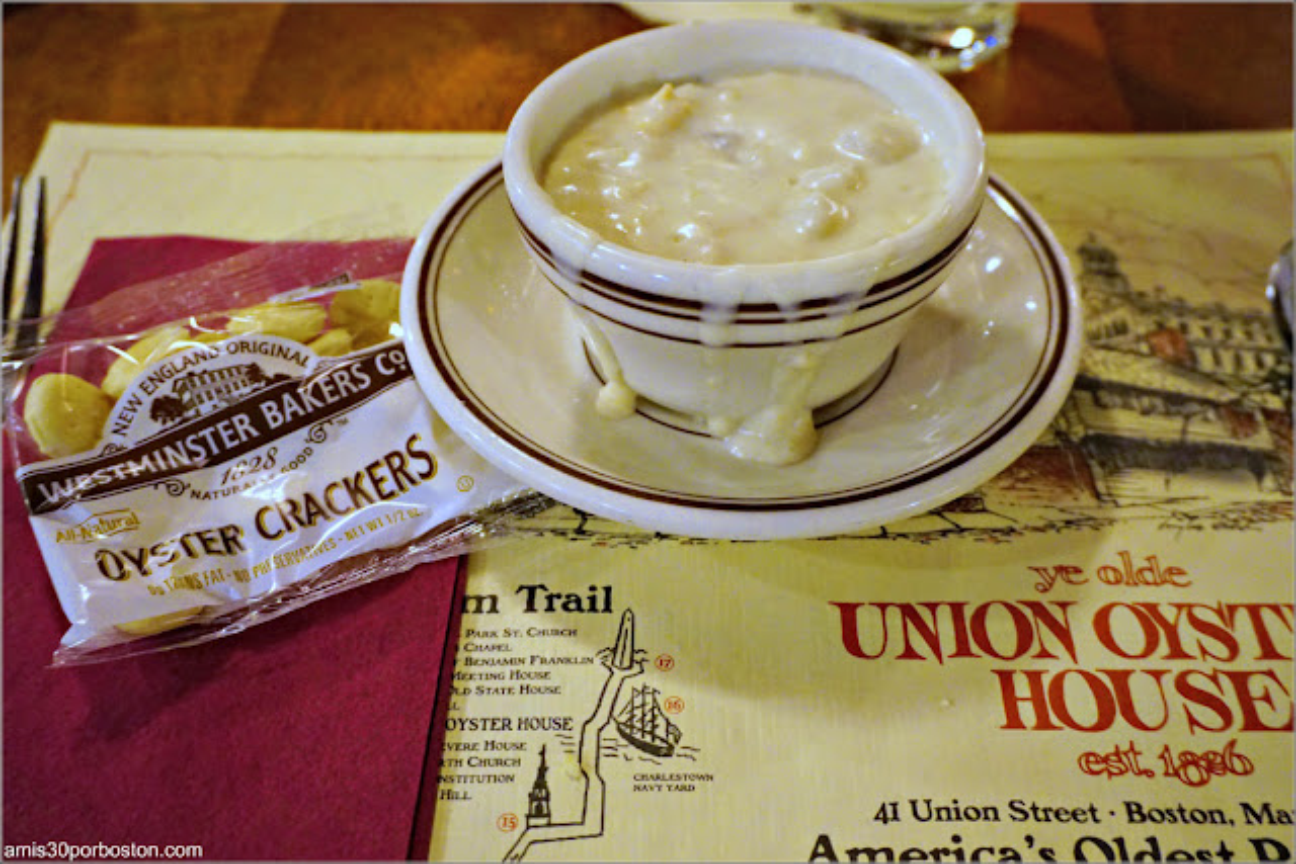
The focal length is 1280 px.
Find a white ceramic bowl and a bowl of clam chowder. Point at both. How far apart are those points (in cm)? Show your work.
White ceramic bowl: pixel (744, 296), depth ≈ 25.3 cm
Bowl of clam chowder: pixel (742, 217), depth ≈ 27.5 cm
Difference in the image plane ≈ 1.9 cm
Depth difference = 27.5 − 25.3 = 2.2 cm
Straight-line distance = √(difference in the image plane² + depth difference²) = √(1.9² + 2.2²) = 2.9 cm
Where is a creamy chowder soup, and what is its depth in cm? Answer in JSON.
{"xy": [750, 168], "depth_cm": 28.7}
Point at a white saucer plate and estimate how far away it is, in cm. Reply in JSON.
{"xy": [693, 480], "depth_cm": 28.1}
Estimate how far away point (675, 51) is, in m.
0.32
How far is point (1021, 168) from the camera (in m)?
0.41
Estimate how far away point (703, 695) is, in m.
0.28
